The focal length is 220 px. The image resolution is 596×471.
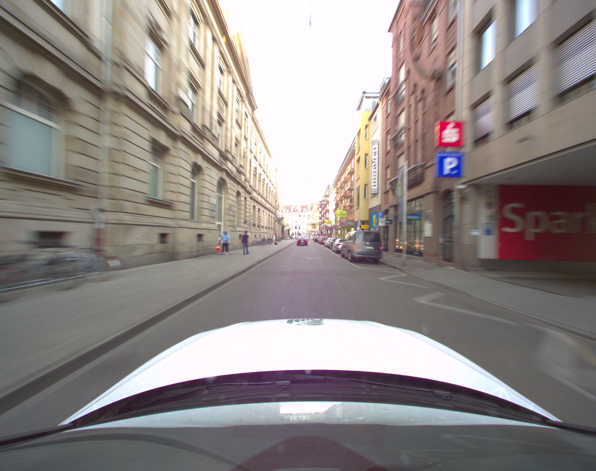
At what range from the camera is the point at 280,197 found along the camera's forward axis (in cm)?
6046

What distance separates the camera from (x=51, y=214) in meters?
6.59

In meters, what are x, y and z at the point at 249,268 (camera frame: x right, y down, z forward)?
(-2.52, 1.59, 10.65)

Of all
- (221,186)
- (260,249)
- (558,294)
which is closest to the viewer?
(558,294)

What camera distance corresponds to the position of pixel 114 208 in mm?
8378

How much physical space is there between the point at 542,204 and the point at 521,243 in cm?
205

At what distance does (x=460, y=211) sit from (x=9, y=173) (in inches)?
638

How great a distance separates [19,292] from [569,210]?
18970 mm

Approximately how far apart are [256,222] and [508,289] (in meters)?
30.7

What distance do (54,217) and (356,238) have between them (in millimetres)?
12876

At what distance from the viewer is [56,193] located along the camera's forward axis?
686 centimetres

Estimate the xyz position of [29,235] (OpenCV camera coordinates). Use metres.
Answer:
(-7.29, 0.02, 5.96)

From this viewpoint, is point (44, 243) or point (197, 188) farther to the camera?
point (197, 188)

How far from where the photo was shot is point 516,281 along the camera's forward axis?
332 inches

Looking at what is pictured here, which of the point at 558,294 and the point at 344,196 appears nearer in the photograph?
the point at 558,294

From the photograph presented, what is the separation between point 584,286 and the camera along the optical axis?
7.58m

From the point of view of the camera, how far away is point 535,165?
25.6 ft

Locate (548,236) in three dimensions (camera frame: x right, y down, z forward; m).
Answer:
(11.49, 0.12, 10.39)

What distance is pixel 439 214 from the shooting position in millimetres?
12842

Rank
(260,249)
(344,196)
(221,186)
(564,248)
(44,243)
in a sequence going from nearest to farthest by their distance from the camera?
1. (44,243)
2. (564,248)
3. (221,186)
4. (260,249)
5. (344,196)

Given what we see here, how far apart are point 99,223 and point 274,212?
155 ft

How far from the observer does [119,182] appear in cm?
845
